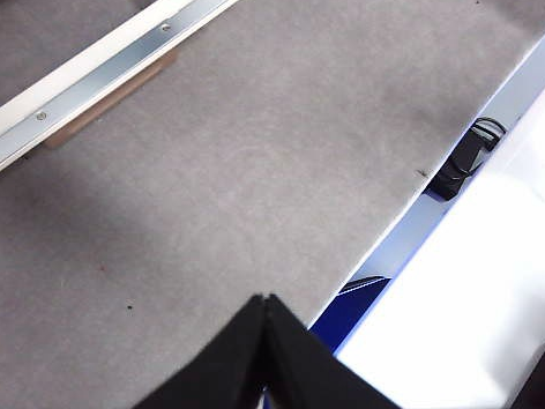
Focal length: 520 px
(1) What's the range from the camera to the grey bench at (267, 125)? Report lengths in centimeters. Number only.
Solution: 46.2
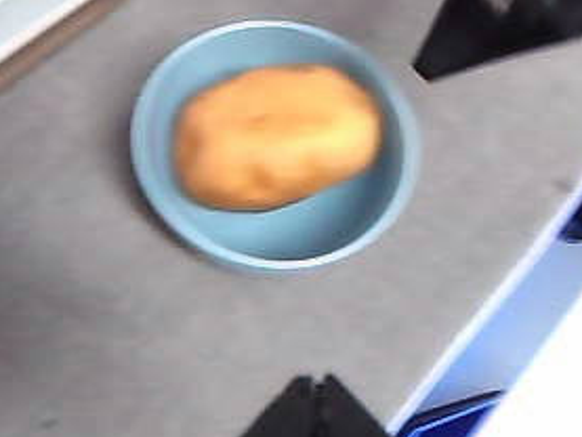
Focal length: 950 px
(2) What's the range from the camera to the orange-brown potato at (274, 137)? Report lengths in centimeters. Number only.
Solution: 41.1
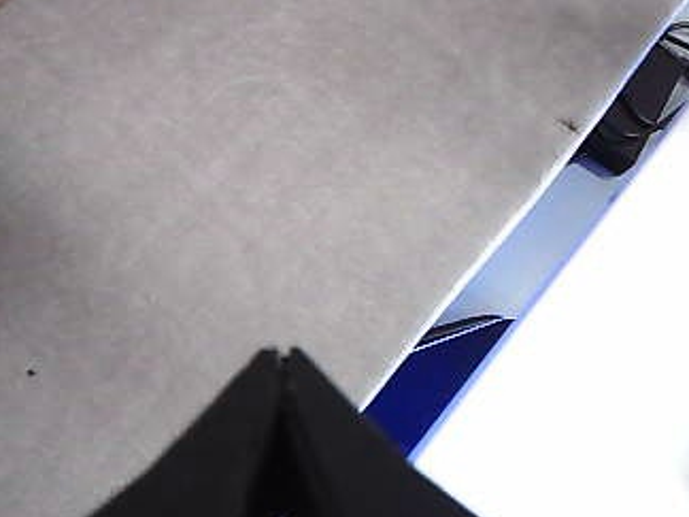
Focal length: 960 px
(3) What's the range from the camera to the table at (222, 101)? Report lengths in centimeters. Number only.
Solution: 43.9
